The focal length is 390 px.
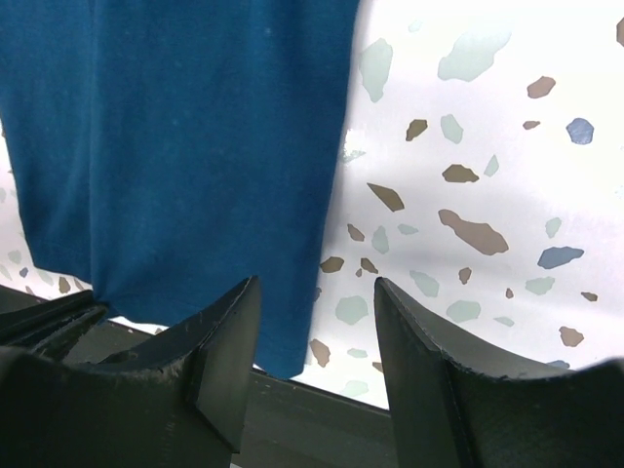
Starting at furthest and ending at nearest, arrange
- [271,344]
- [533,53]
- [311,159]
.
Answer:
[271,344] > [311,159] > [533,53]

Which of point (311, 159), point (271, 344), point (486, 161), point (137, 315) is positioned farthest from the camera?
point (137, 315)

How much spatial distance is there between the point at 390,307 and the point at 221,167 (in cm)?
11.3

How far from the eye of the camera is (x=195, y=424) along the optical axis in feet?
0.240

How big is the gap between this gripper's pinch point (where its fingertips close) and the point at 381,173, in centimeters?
5.6

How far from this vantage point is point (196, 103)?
17.5 cm

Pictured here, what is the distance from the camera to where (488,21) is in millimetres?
126

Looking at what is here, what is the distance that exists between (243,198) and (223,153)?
0.076 ft

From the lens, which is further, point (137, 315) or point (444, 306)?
point (137, 315)

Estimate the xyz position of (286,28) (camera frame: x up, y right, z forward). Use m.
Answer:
(0.082, -0.013, 0.148)

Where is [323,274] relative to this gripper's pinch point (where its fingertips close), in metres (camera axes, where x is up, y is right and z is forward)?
(0.000, 0.003, 0.049)

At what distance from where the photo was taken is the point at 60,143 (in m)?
0.222

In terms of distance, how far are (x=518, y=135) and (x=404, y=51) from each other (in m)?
0.051

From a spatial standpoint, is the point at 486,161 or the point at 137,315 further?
the point at 137,315

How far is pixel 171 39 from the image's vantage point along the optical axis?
0.166 m

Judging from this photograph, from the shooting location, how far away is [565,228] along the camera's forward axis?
145 mm

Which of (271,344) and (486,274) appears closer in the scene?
(486,274)

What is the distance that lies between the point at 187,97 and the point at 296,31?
0.061 m

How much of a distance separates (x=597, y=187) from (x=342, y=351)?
14.5cm

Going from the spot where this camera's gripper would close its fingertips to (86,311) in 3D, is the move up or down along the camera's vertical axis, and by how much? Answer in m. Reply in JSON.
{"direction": "down", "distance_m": 0.022}

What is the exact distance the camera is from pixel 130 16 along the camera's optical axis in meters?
0.166

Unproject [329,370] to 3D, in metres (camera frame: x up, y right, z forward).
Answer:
(-0.078, 0.006, 0.229)

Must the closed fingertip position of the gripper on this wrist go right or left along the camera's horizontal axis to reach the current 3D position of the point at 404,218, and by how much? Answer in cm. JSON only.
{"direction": "right", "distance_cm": 3.8}

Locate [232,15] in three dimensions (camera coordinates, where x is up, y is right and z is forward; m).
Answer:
(0.090, -0.035, 0.153)

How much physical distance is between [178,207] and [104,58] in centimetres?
7.6

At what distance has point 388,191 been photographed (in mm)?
166

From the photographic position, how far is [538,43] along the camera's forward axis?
0.124 meters
